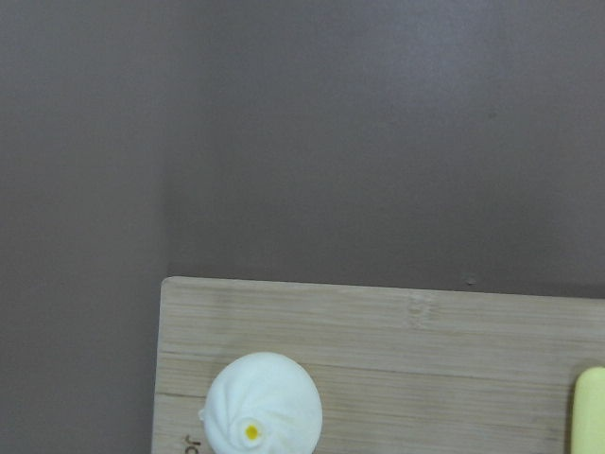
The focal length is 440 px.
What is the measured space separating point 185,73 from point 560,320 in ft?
0.826

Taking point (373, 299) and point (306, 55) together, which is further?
point (306, 55)

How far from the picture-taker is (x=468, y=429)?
0.223 meters

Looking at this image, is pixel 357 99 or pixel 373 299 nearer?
pixel 373 299

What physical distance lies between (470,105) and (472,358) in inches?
5.46

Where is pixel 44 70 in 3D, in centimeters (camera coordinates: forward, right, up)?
(28.1, -16.7, 10.0)

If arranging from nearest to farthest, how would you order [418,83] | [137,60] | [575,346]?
[575,346]
[418,83]
[137,60]

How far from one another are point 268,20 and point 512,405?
25.4cm

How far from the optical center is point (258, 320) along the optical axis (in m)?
0.240

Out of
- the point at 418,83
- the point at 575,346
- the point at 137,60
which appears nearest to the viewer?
the point at 575,346

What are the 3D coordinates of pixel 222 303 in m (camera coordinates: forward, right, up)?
(0.244, -0.045, -0.043)

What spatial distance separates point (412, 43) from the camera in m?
0.253

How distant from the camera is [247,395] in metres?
0.205

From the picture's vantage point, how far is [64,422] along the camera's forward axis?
0.268 meters

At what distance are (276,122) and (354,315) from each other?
121 millimetres

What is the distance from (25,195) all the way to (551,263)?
0.318m

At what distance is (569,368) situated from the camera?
0.717ft

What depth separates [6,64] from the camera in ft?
0.933

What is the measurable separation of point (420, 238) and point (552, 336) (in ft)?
0.268

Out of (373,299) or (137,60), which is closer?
(373,299)

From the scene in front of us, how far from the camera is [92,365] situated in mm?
267

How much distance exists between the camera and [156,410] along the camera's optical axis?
24.6 centimetres

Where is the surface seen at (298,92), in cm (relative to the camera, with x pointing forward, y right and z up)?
(26.0, -0.3, 7.9)
